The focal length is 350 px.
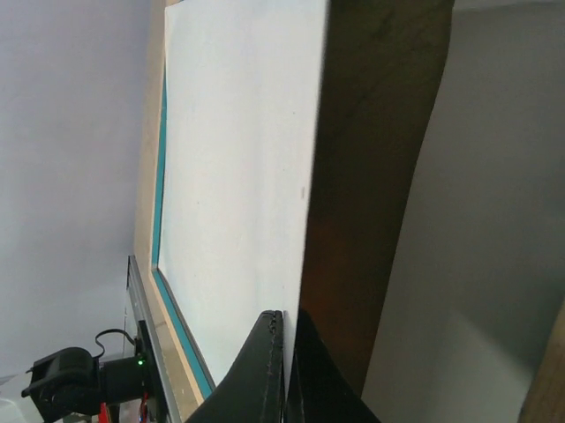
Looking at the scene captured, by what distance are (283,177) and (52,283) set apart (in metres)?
0.758

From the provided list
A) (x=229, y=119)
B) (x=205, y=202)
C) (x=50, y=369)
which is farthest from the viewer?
(x=50, y=369)

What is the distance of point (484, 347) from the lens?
0.101m

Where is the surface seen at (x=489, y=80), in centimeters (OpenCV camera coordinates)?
(6.0, -3.8, 10.0)

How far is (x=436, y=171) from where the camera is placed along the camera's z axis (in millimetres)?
115

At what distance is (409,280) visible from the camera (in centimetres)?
12.4

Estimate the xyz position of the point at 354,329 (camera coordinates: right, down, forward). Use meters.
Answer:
(0.030, 0.049, 0.142)

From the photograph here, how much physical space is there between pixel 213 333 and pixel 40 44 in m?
0.600

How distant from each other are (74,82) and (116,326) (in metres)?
0.560

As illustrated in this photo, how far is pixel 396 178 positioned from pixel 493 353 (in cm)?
6.4

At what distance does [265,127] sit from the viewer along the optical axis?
7.44 inches

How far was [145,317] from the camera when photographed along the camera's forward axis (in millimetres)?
589

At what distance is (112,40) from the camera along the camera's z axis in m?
0.618

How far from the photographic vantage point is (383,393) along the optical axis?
13.3 cm

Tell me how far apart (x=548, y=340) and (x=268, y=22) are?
0.183 metres

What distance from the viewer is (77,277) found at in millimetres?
744

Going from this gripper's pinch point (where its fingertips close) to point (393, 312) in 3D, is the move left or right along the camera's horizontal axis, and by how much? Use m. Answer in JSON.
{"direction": "right", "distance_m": 0.041}

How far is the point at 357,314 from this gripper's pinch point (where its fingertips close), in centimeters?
5.6

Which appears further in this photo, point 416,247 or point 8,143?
point 8,143

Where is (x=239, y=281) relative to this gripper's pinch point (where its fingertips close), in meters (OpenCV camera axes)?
(-0.028, 0.012, 0.121)

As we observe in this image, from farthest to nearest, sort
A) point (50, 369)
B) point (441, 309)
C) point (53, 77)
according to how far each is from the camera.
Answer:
point (53, 77) > point (50, 369) > point (441, 309)

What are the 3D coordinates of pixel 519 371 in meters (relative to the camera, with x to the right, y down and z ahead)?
(0.064, 0.044, 0.092)

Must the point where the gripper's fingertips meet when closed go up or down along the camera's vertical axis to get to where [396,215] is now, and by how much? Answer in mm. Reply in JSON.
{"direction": "up", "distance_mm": 31}

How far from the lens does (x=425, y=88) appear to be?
11.8 centimetres

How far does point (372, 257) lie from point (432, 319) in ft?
0.107

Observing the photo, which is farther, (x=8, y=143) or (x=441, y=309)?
(x=8, y=143)

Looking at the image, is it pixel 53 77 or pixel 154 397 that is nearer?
pixel 154 397
